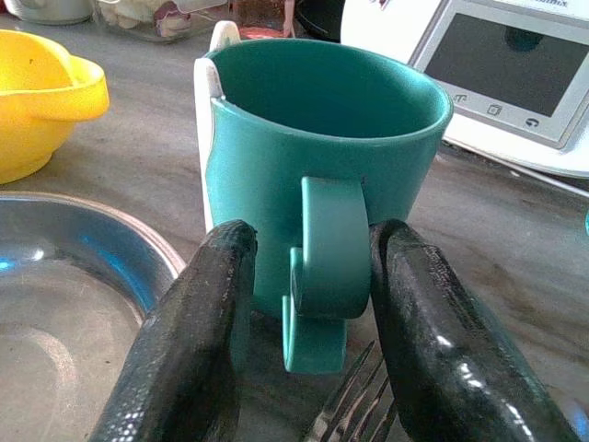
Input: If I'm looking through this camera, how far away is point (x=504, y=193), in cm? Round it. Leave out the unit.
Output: 25
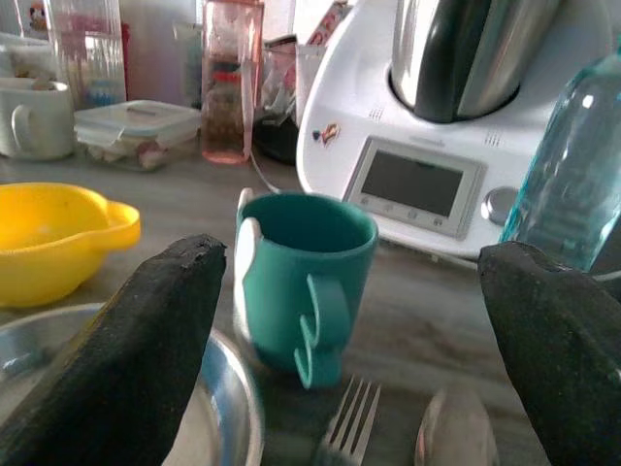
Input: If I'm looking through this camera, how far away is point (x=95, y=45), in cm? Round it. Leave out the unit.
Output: 53
